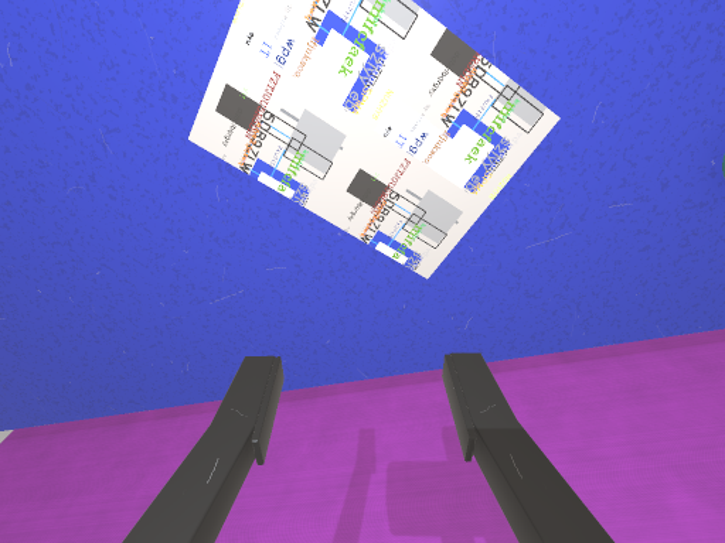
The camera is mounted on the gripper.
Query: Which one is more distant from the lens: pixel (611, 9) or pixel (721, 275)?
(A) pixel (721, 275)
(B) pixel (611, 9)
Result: (A) pixel (721, 275)
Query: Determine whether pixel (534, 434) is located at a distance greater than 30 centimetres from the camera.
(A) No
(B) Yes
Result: (B) Yes
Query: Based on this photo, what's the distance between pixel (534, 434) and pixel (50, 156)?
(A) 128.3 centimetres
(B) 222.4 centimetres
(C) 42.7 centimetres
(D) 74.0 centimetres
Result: (D) 74.0 centimetres
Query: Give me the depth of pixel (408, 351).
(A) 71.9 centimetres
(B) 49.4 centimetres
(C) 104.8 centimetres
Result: (B) 49.4 centimetres
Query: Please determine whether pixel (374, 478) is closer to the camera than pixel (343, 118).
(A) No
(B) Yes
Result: (A) No
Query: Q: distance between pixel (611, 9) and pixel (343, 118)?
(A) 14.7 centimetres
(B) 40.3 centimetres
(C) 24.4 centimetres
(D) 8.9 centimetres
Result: (C) 24.4 centimetres
